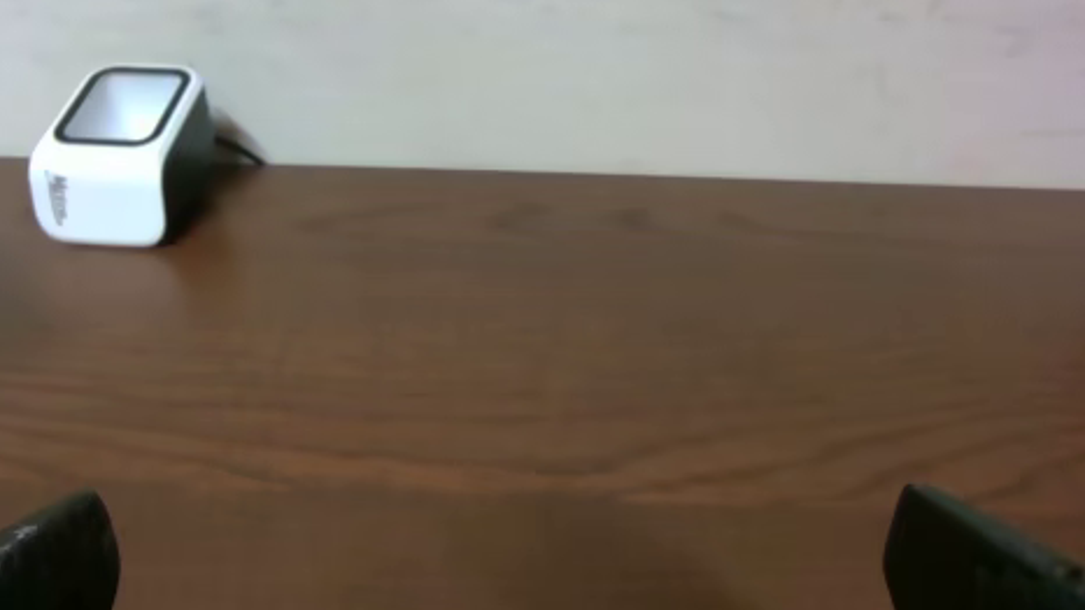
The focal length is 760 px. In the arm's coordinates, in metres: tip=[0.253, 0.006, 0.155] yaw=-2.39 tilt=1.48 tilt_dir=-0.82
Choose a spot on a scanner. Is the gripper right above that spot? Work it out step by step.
Scanner: at (117, 157)
Going straight down, the gripper lands: below the image
Gap right in the image ≈ -0.233 m
Gap up in the image ≈ 0.375 m
Image right, in the arm's axes = (cos(yaw), sin(yaw)) = (cos(-2.39), sin(-2.39)) = (-0.731, -0.683)
Image up, in the arm's axes = (-sin(yaw), cos(yaw)) = (0.683, -0.731)
Move = gap right * image right + gap up * image up = -0.233 * (-0.731, -0.683) + 0.375 * (0.683, -0.731) = (0.426, -0.115) m
Goal = tip + move = (0.253, 0.006) + (0.426, -0.115) = (0.679, -0.109) m
Length of the move = sqrt(0.426^2 + (-0.115)^2) = 0.441 m
Lined up (within 0.02 m)? 0.441 >= 0.02, so no
